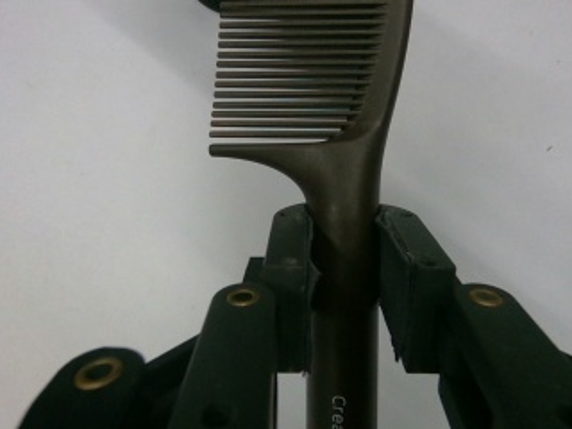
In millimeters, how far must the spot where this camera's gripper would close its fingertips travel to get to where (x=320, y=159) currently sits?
37

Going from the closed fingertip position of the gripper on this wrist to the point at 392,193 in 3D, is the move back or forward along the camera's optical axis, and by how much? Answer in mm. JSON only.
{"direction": "forward", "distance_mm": 65}

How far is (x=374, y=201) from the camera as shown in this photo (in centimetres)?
8.3

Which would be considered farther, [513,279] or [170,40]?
[170,40]

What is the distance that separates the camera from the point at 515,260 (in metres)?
0.161

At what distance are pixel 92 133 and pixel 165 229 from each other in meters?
0.068

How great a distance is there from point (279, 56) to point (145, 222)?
12.7 centimetres

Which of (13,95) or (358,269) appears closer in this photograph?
(358,269)

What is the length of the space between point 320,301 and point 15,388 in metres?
0.159

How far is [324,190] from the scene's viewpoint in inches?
3.19

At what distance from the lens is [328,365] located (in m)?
0.083

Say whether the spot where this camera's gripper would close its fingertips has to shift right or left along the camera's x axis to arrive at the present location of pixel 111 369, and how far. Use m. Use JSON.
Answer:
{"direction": "left", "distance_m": 0.041}

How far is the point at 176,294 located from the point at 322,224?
113 mm

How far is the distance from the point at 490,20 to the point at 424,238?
182mm

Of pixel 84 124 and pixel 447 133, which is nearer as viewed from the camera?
pixel 447 133

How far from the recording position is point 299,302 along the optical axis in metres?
0.068

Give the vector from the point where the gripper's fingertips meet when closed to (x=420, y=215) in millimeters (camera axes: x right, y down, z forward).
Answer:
(45, -6, 60)

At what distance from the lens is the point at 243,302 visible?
2.60 inches

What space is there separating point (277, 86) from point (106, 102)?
0.158m

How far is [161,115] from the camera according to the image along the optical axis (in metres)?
0.203

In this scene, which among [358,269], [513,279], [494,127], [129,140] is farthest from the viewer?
[129,140]

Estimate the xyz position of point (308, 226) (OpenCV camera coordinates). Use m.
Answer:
(0.005, 0.002, 0.081)

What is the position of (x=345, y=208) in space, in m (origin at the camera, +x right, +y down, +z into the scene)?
(0.013, -0.001, 0.081)

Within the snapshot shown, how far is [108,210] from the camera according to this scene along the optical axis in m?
0.191

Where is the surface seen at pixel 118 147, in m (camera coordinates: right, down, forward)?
(-0.084, -0.034, 0.200)

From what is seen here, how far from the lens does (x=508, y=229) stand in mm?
165

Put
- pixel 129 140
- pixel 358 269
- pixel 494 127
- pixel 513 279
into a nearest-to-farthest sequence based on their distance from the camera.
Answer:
1. pixel 358 269
2. pixel 513 279
3. pixel 494 127
4. pixel 129 140
